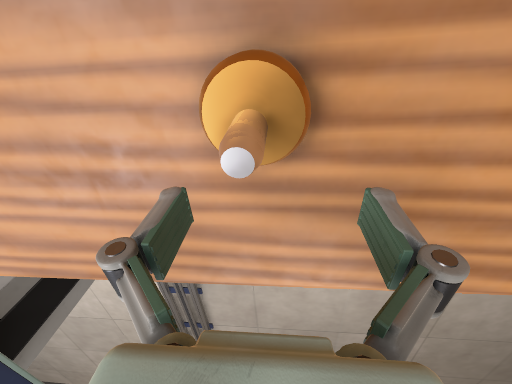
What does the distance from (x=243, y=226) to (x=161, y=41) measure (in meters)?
0.162

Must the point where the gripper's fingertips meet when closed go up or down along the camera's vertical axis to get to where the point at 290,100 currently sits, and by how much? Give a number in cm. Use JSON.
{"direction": "up", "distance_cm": 6.1}

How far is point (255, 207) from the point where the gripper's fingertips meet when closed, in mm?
87

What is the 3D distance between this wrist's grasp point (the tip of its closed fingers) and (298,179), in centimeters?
7.3

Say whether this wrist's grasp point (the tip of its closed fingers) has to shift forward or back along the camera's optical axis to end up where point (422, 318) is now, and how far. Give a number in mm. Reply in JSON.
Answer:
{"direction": "back", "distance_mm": 62}

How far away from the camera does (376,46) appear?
14.6cm

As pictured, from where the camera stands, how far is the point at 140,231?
10.3cm

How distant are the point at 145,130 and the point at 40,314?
954 mm

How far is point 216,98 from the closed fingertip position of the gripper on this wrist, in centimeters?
7.1

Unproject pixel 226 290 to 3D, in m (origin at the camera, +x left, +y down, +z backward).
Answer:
(0.197, 0.658, -1.597)

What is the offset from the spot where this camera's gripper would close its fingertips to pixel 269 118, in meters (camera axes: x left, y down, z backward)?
(0.001, -0.052, -0.011)

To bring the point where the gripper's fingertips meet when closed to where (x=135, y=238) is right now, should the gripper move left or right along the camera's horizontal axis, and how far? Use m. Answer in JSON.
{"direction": "left", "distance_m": 0.060}

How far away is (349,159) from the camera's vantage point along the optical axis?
7.38 inches

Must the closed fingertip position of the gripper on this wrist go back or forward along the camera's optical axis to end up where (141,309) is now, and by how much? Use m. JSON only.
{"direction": "back", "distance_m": 0.057}

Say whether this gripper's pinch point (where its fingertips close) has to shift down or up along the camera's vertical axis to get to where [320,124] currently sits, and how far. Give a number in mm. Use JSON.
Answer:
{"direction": "up", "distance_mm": 56}

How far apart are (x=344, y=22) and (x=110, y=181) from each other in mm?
222

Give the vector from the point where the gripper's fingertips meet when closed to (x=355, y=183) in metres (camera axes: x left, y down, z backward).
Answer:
(-0.073, -0.014, -0.063)

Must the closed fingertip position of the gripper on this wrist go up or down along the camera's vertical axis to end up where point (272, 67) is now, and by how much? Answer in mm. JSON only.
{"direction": "up", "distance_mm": 75}

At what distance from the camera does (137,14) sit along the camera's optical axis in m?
0.148

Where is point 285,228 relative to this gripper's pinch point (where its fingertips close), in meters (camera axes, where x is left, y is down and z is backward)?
(-0.019, 0.029, -0.097)
